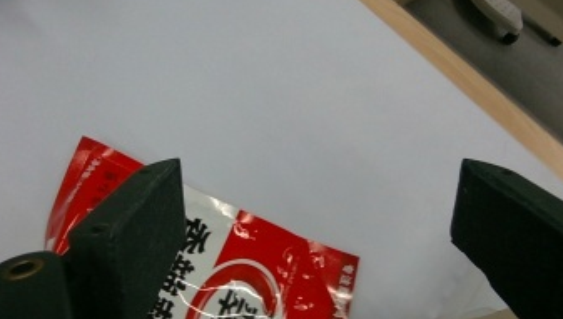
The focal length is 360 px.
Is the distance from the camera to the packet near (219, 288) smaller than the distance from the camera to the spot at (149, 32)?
Yes.
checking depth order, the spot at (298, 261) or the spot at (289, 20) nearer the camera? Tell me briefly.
Should be the spot at (298, 261).
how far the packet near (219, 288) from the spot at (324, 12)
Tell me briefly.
Around 0.342 m, point to point.
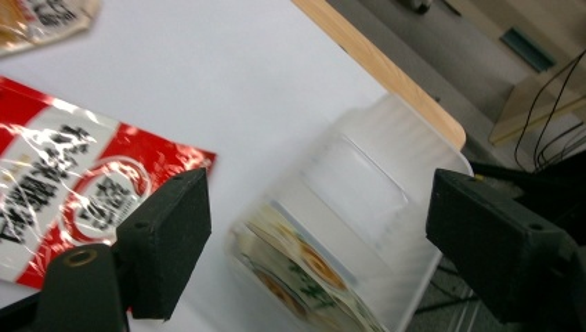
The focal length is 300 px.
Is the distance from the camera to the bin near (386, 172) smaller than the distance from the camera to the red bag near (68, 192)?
No.
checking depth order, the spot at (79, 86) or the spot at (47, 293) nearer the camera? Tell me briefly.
Should be the spot at (47, 293).
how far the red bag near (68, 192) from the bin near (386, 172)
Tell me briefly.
Around 0.333 m, point to point.
